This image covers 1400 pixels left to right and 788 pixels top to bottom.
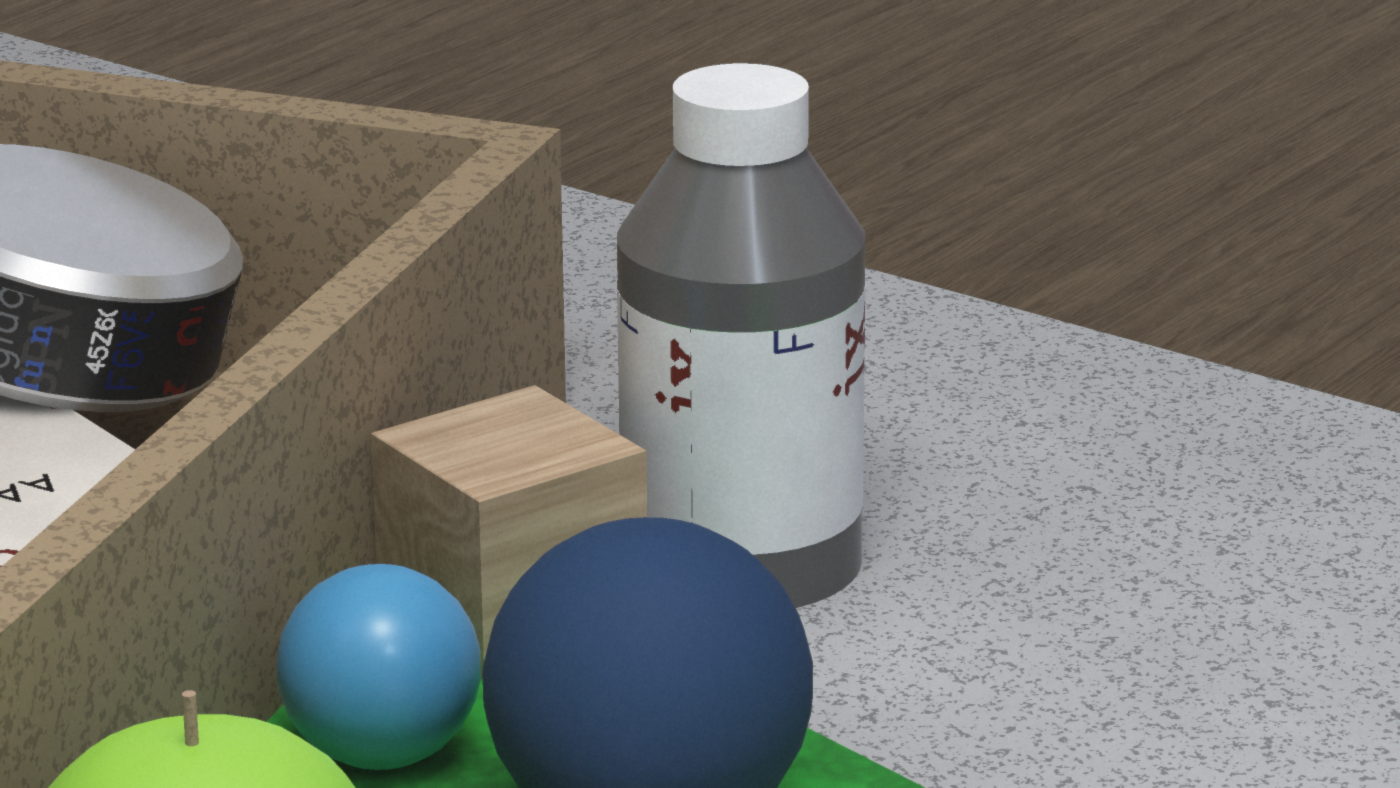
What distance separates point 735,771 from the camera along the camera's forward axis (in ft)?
2.700

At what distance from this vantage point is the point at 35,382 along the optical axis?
38.14 inches

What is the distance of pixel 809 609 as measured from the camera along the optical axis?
0.952m

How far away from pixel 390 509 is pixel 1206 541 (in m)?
0.194

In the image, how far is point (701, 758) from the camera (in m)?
0.818

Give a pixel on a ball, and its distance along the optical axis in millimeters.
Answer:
(648, 664), 813 millimeters

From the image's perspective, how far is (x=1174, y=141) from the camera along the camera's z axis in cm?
387.7

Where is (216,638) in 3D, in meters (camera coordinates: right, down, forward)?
(-0.100, 0.051, 0.872)

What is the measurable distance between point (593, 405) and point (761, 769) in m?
0.241

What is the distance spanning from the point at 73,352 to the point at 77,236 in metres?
0.031

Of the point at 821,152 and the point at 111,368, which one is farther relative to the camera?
the point at 821,152

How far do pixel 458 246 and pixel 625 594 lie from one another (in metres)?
0.172

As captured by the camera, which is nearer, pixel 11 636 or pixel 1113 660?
pixel 11 636

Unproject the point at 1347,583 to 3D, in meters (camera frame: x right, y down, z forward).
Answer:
(0.148, 0.043, 0.962)

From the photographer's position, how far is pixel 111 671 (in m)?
0.827

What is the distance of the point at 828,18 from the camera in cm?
419.9

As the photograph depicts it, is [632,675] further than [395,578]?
No

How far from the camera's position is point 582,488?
36.08 inches
